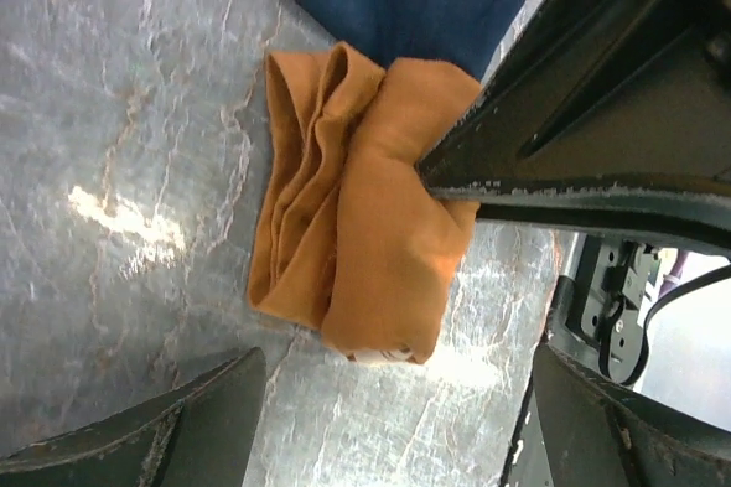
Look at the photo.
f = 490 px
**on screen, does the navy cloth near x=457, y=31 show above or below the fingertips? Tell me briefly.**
In the image, the navy cloth near x=457, y=31 is above the fingertips.

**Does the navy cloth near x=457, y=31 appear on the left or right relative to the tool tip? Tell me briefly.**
The lateral correction needed for the navy cloth near x=457, y=31 is to the right.

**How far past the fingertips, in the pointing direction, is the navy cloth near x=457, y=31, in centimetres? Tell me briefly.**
The approach-axis offset between the TCP and the navy cloth near x=457, y=31 is 9.5cm.

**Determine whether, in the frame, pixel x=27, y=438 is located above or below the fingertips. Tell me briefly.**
In the frame, pixel x=27, y=438 is below the fingertips.

